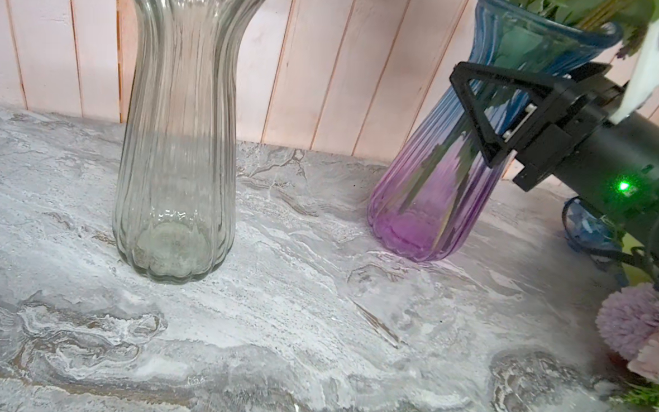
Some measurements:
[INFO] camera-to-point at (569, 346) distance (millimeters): 394
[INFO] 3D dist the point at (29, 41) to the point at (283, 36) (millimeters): 304
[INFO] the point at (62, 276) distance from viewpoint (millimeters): 255
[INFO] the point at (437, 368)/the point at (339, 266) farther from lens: point at (339, 266)
